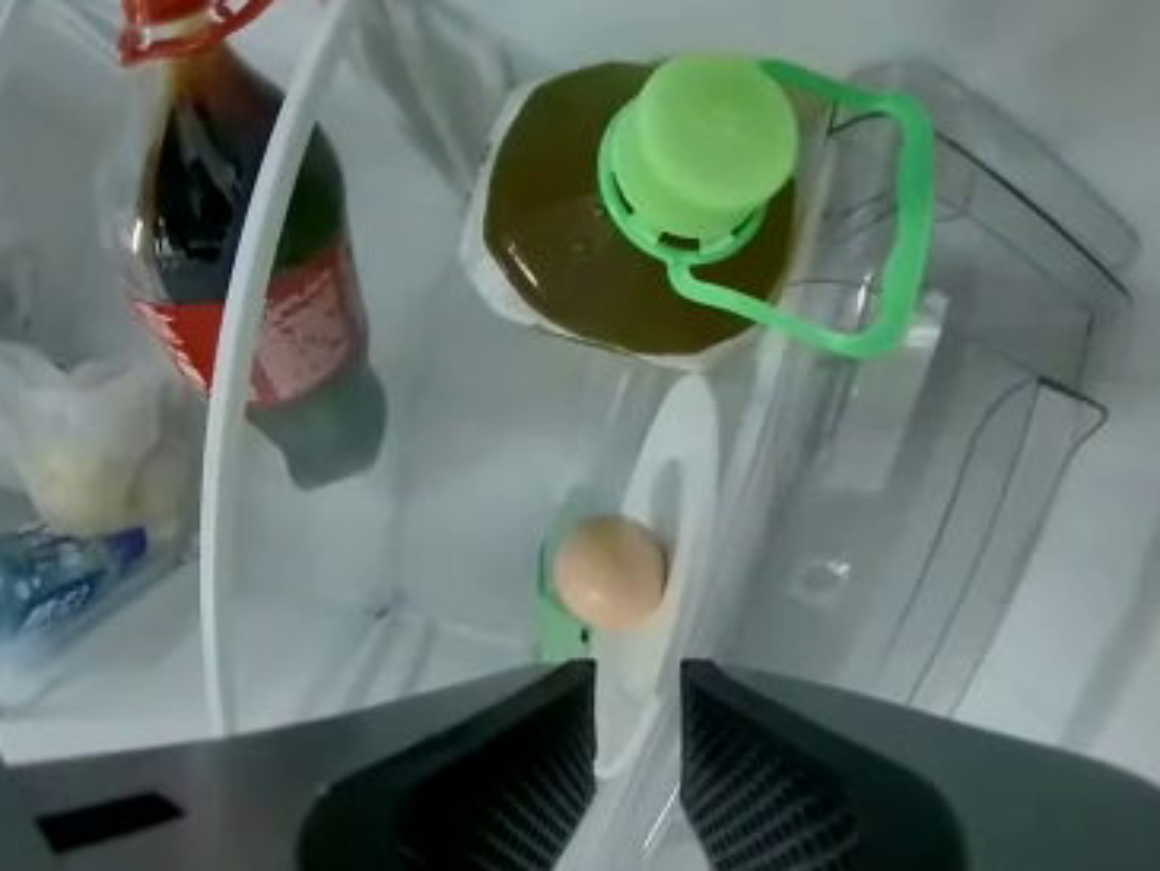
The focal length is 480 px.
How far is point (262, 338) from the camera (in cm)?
16.6
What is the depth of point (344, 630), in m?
0.38
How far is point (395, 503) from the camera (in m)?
0.41
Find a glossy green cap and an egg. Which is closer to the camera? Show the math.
Glossy green cap: pixel (710, 131), depth ≈ 7.3 cm
Egg: pixel (611, 567), depth ≈ 16.2 cm
Comparison: 7.3 < 16.2
Answer: glossy green cap
